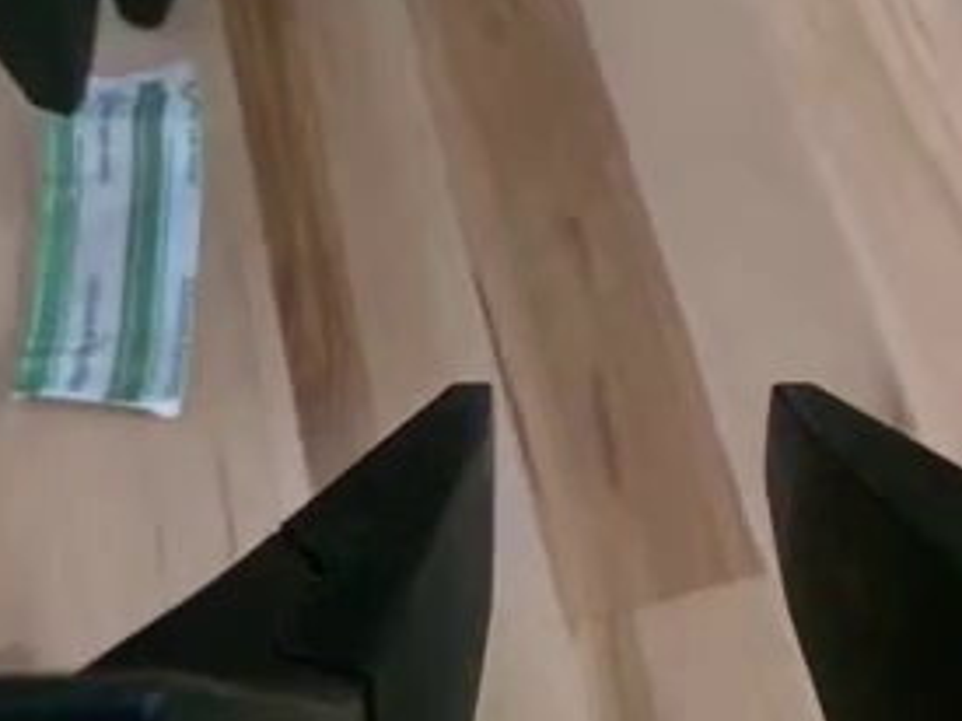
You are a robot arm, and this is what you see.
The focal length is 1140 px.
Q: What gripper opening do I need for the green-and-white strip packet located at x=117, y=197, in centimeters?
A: about 3.5 centimeters
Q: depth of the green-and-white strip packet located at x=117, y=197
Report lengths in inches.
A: about 10.2 inches
